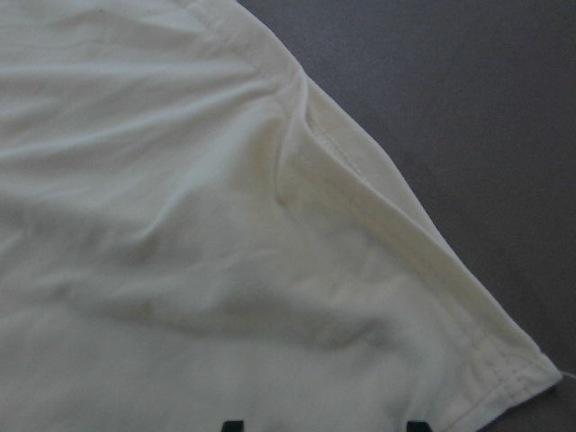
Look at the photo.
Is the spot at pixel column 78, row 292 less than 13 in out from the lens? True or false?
true

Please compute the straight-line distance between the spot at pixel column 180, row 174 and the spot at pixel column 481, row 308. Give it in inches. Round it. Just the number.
6

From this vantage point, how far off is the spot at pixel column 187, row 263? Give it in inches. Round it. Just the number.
7

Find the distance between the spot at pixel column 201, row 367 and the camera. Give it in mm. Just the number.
170

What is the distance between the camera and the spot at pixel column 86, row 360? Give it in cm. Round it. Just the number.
18

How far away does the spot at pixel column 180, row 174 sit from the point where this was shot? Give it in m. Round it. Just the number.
0.20

